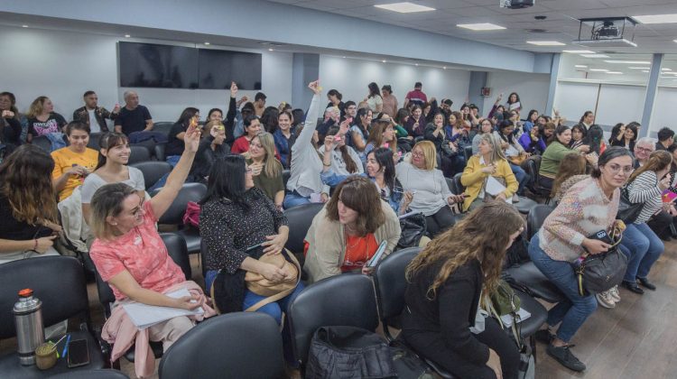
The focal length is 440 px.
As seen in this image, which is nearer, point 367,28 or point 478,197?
point 478,197

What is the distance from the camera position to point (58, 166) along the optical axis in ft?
12.1

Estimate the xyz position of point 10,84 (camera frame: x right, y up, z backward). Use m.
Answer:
(-4.86, 1.56, -6.52)

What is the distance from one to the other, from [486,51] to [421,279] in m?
10.0

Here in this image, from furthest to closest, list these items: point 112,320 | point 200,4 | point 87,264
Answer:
point 200,4 > point 87,264 > point 112,320

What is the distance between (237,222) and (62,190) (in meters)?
1.87

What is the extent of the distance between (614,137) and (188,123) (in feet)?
22.7

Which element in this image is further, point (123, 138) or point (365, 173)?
point (365, 173)

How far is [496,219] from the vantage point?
2051 mm

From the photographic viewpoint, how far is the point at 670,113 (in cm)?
1147

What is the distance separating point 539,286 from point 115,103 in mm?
7235

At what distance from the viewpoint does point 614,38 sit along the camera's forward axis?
6441 millimetres

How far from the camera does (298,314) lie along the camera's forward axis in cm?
207

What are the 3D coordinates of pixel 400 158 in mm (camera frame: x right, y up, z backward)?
(785, 395, -5594)

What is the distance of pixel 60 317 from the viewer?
226cm

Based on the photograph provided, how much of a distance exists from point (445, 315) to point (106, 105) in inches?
290

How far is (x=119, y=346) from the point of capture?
81.9 inches

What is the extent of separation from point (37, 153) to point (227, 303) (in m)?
1.51

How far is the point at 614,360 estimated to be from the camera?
3.10 metres

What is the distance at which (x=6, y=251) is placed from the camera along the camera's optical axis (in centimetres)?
254

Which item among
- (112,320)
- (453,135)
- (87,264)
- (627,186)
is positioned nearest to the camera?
(112,320)

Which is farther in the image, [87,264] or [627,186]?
[627,186]

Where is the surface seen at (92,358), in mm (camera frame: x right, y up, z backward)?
(-1150, -791, -2061)
